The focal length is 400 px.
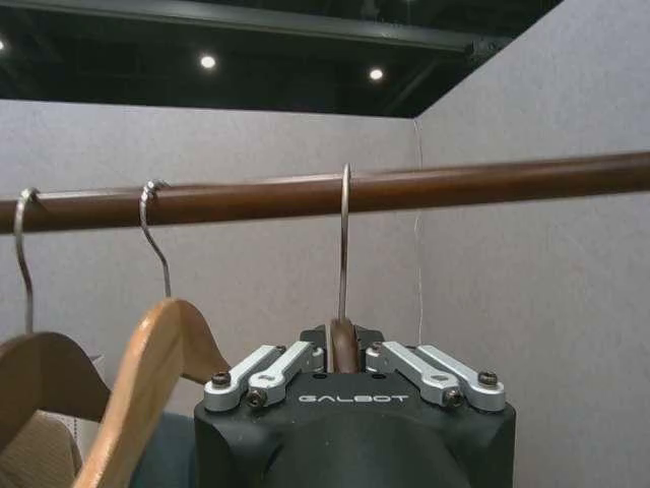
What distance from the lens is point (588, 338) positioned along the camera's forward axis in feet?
3.378

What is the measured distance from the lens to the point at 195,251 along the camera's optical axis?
153.3cm

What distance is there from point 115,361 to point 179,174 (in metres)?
0.740

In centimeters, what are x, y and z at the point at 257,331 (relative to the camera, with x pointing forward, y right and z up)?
(159.3, -25.4, -34.5)

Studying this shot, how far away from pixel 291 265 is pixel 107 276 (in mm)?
709

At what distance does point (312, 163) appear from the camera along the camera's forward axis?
1.700 m

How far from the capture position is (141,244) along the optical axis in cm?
150.7

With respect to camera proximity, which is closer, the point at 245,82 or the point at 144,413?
the point at 144,413

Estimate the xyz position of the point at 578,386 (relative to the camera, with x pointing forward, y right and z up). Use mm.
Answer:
(1062, 695, -381)

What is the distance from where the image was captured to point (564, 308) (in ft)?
3.599

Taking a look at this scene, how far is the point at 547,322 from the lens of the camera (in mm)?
1152

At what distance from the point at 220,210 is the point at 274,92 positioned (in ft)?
10.342

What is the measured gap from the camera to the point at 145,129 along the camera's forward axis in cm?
152.0

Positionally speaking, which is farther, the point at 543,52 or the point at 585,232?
the point at 543,52

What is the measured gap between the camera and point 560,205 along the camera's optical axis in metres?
1.062

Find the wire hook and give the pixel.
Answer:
[345,203]

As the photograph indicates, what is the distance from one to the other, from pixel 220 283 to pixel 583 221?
1.239 meters
